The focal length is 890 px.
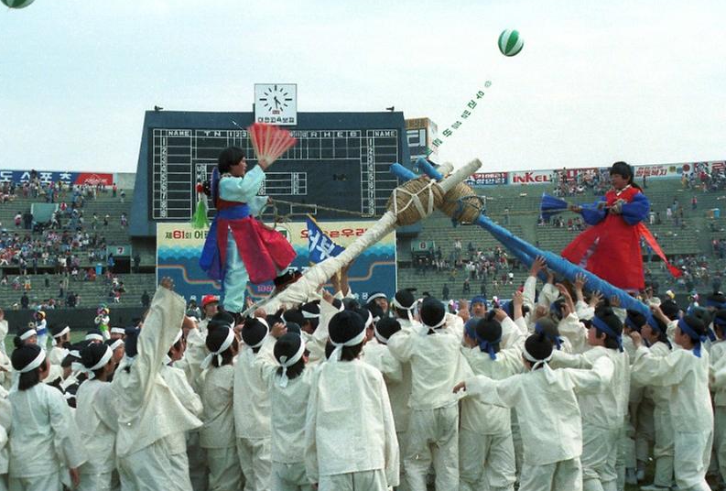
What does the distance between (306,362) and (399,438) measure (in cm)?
141

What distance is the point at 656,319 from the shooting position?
274 inches

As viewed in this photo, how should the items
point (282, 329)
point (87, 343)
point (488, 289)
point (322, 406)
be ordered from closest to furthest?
point (322, 406), point (282, 329), point (87, 343), point (488, 289)

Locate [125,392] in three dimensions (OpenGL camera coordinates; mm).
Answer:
(-1483, -919, -5556)

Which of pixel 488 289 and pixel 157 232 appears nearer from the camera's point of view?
pixel 157 232

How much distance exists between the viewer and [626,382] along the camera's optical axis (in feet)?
21.9

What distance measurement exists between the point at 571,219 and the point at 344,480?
3422 cm

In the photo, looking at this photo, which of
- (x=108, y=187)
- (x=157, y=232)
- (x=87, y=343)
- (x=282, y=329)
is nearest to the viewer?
(x=282, y=329)

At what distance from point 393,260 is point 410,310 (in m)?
18.9

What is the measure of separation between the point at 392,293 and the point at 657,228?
54.0 ft

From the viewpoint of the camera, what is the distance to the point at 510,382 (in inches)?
217

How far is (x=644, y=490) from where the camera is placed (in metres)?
7.41

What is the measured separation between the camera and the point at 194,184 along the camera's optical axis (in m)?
25.3

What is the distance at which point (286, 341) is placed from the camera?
529 cm

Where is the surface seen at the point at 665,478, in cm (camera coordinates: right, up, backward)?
(247, -191, -725)

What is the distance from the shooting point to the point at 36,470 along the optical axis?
5627 millimetres

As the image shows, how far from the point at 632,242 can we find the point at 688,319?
257cm

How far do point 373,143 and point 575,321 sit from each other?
1955 cm

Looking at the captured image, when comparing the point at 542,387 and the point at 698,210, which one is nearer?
the point at 542,387

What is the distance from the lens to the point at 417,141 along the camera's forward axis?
162 ft

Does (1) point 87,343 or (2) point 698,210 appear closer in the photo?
(1) point 87,343

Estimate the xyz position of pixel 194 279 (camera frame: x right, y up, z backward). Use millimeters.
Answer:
(-4902, -999, -25838)

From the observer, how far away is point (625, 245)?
8.72 m
